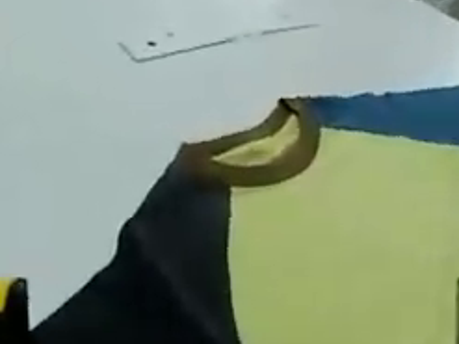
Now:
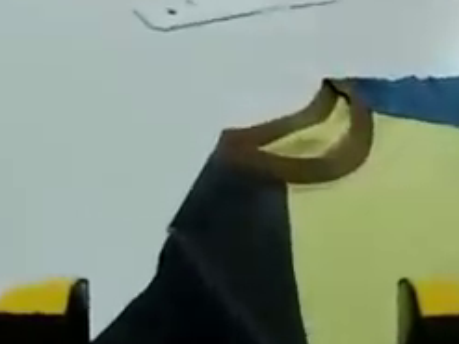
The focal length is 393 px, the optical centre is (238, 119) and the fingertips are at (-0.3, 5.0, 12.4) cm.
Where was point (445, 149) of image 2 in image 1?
[392, 157]
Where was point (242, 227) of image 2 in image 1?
[191, 225]
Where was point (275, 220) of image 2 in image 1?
[219, 218]
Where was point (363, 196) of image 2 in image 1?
[301, 197]
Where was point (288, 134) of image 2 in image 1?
[241, 146]
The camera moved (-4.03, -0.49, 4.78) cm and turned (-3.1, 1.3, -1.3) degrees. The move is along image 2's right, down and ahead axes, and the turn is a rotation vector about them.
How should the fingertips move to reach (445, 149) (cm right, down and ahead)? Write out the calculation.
Same point in image 1: (392, 157)
Lens distortion: too large to triangulate
Depth: about 28.9 cm
Right of the camera: about 16.9 cm
Down from the camera: about 2.5 cm
Offset = (right, down, depth) - fingertips = (16.9, 2.5, 28.9) - (-0.3, 5.0, 12.4) = (17.2, -2.5, 16.5) cm
Between the fingers? no
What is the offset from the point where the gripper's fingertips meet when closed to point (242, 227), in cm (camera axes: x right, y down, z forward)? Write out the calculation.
Same point in image 1: (191, 225)
Lens distortion: small
Corrected for the turn = (191, 225) rotated by (3.1, -1.3, 1.3) degrees = (180, 202)
Disparity in x = 180 - 242 = -62 px
Pixels from centre = 180 - 238 = -58 px
Depth = (focal length * move right - pixels from centre * move ahead) / disparity = (393 * (-4.03) - (-58) * 4.78) / (-62) = (-1583.79 - (-277.24)) / (-62) = -1306.55 / (-62) = 21.1 cm
Right of the camera: about 0.2 cm
Down from the camera: about 6.0 cm
Offset = (right, down, depth) - fingertips = (0.2, 6.0, 21.1) - (-0.3, 5.0, 12.4) = (0.5, 1.0, 8.7) cm
Between the fingers? no
